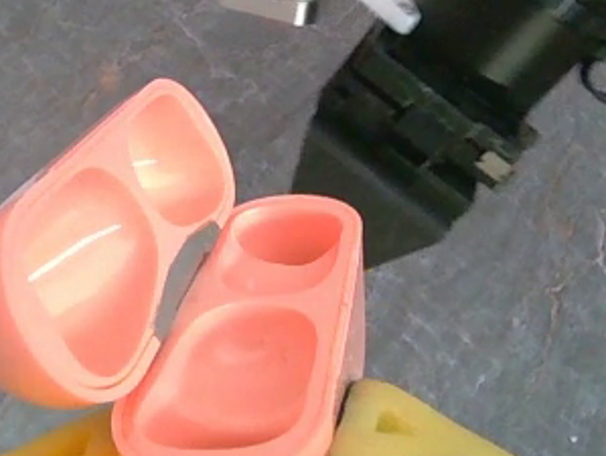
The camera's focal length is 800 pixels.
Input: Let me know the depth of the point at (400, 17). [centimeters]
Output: The camera is 26.2 centimeters from the point at (400, 17).
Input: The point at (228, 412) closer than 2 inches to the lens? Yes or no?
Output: no
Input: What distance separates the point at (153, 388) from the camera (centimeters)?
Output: It's about 8.0 centimeters away.
